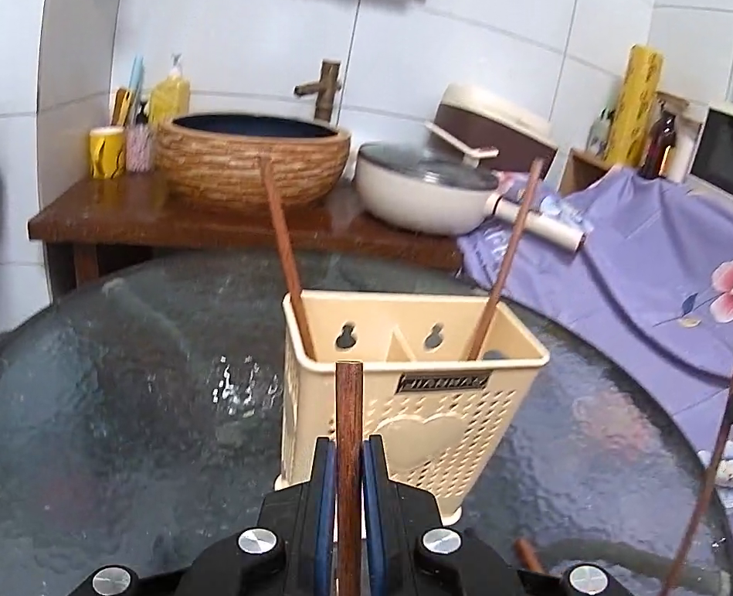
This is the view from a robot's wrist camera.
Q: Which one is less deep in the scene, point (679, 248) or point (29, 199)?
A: point (29, 199)
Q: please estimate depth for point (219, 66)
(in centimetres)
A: 101.9 cm
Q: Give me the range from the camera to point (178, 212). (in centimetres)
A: 78.0 cm
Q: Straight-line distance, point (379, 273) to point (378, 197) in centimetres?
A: 20.7 cm
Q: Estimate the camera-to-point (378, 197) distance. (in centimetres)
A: 85.2 cm
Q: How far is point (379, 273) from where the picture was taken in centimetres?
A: 70.5 cm
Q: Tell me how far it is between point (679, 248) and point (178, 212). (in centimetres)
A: 99.8 cm
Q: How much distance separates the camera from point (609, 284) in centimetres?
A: 79.7 cm
